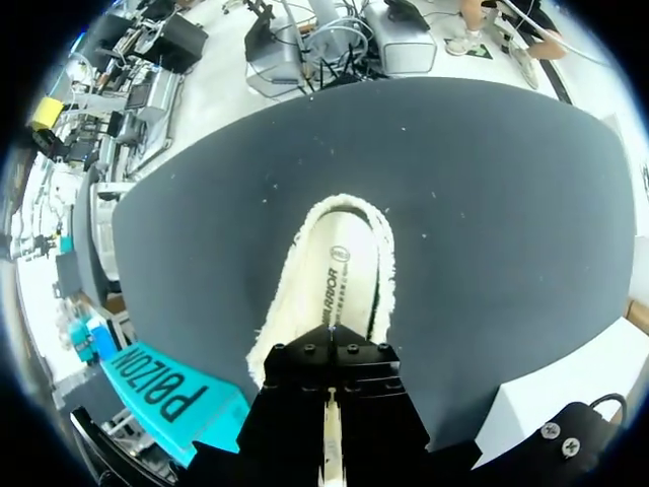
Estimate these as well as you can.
What's the camera's distance to point x=486, y=151? 14.7 centimetres
Give an estimate of the distance between point x=411, y=156 and point x=432, y=320. 15.4 centimetres
How far is point x=432, y=320 from where the picture was taken? 18.3 centimetres
how much farther is point x=333, y=66 compared to point x=384, y=103 52.0 centimetres
What distance separates point x=411, y=156 from the camera? 16.8 centimetres
